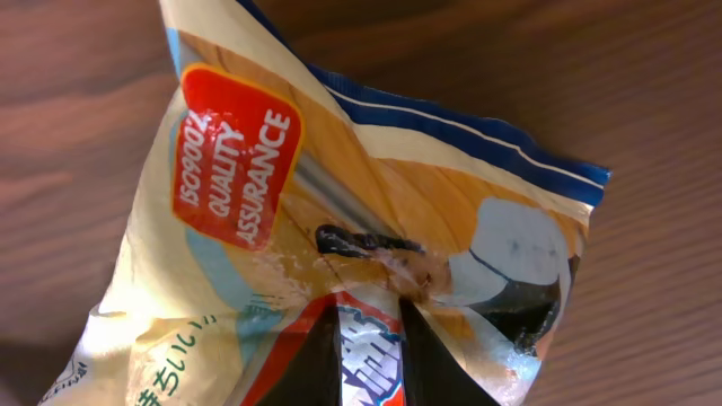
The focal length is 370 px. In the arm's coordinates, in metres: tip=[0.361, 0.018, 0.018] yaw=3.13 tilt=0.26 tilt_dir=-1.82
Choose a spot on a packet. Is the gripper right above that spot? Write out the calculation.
Packet: at (352, 246)
Spot straight below the gripper: (356, 332)
Gap right in the picture ≈ -0.001 m
Gap up in the picture ≈ 0.023 m
Picture right, in the arm's axes = (cos(yaw), sin(yaw)) = (cos(3.13), sin(3.13)) = (-1.000, 0.012)
Picture up, in the arm's axes = (-sin(yaw), cos(yaw)) = (-0.012, -1.000)
Move = gap right * picture right + gap up * picture up = -0.001 * (-1.000, 0.012) + 0.023 * (-0.012, -1.000) = (0.001, -0.023) m
Target = tip + move = (0.361, 0.018) + (0.001, -0.023) = (0.362, -0.005) m
Distance to move = sqrt(0.001^2 + (-0.023)^2) = 0.023 m
Lined up (within 0.02 m)? 0.023 >= 0.02, so no
